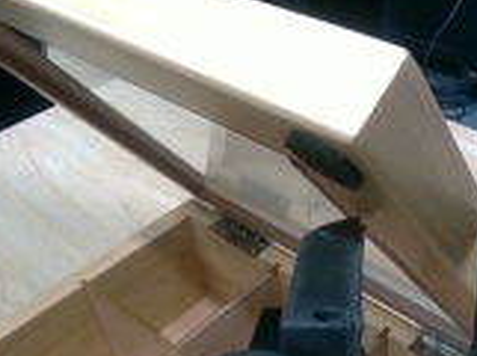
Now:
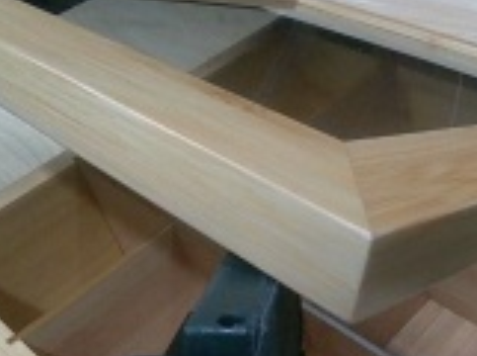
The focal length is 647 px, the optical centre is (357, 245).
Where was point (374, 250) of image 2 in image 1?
moved
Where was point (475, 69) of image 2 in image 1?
hidden
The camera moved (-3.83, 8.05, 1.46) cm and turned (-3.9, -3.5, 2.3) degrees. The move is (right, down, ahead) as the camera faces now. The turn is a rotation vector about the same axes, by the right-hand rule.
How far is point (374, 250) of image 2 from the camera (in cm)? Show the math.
In image 1: it moved, so can't triangulate
Estimated depth ≈ 6.9 cm
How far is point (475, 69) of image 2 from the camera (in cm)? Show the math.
In image 1: hidden, so can't triangulate
Estimated depth ≈ 28.1 cm
